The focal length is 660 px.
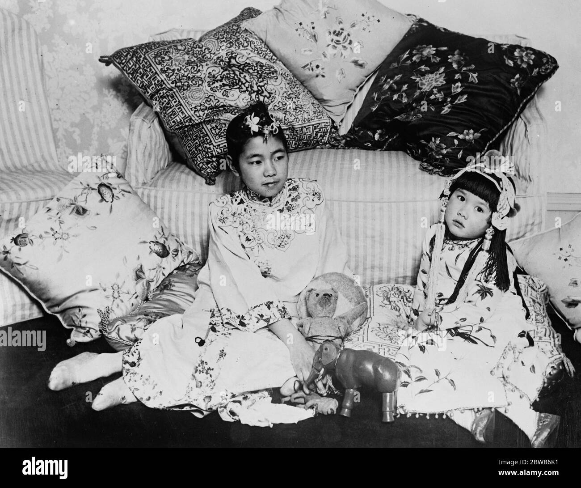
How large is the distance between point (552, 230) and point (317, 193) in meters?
0.69

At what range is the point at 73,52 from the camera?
250cm

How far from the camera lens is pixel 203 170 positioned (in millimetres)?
2059

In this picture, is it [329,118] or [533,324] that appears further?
[329,118]

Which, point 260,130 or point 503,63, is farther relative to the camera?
point 503,63

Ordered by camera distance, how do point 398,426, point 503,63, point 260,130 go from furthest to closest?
1. point 503,63
2. point 260,130
3. point 398,426

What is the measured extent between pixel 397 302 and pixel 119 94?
1.43 m

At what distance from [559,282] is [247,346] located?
0.88m

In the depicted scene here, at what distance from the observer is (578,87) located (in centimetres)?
224

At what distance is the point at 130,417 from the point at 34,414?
0.24 metres

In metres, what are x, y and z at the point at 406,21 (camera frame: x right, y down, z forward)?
(0.39, -0.75, 2.21)

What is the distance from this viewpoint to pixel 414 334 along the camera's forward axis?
154 centimetres

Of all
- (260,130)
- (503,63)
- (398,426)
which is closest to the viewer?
(398,426)

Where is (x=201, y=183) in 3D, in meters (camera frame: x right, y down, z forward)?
(-0.28, -0.19, 2.09)

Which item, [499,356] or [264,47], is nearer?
[499,356]

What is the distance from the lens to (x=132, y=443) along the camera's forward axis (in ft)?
4.80

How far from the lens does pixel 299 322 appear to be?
1.68m

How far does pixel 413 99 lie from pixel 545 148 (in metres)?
0.43

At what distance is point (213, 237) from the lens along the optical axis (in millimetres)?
1779

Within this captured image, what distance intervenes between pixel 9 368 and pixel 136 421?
1.36 ft

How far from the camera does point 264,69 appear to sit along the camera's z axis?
83.9 inches

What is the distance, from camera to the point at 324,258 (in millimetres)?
1815

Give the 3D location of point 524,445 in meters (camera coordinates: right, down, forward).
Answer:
(0.50, 0.43, 1.40)
